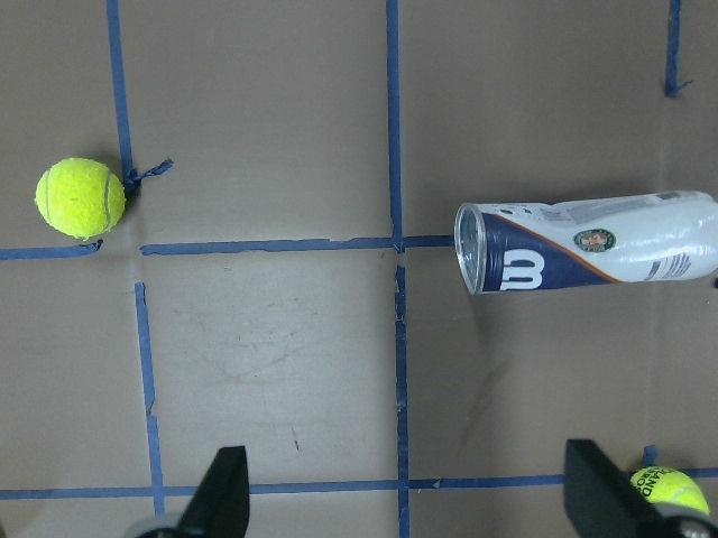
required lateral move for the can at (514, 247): right
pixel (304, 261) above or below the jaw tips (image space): above
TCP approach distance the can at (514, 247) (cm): 23.6
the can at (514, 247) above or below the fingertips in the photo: above
